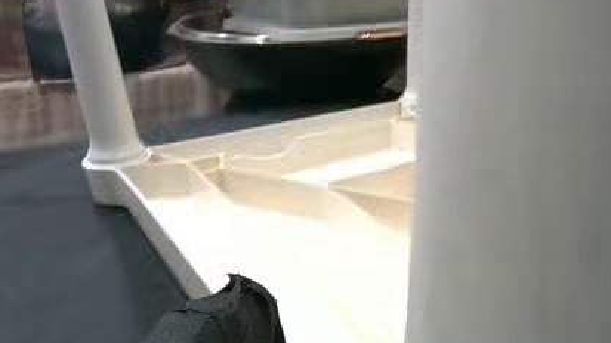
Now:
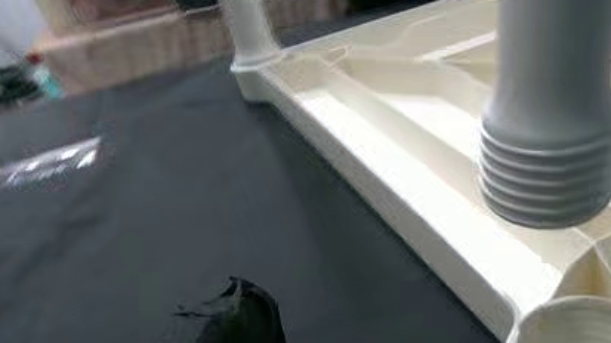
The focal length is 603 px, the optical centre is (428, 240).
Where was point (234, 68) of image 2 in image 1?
[86, 164]
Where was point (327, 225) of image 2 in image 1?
out of view
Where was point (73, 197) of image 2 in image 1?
out of view
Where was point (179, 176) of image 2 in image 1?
out of view
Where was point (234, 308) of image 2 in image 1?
on the gripper
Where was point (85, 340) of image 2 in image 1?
out of view
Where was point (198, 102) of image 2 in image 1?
[36, 195]
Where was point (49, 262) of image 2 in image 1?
out of view
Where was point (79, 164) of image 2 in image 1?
out of view
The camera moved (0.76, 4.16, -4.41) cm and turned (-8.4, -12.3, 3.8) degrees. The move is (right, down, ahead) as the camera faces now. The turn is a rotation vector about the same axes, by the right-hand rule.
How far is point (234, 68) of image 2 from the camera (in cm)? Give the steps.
Same point in image 1: (86, 164)
Lens distortion: small
With the camera's turn undone = (86, 164) rotated by (8.4, 12.3, -3.8) degrees = (228, 100)
Shift in y = 100 - 68 = 32 px
Pixels from centre = 100 - 240 = -140 px
Depth = (focal length × move down - pixels from centre × move ahead) / shift = (603 × 4.16 - (-140) × (-4.41)) / 32 = (2508.48 - 617.4) / 32 = 1891.08 / 32 = 59.1 cm
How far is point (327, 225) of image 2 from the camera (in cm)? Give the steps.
Same point in image 1: out of view, so can't triangulate
Estimated depth ≈ 38.4 cm
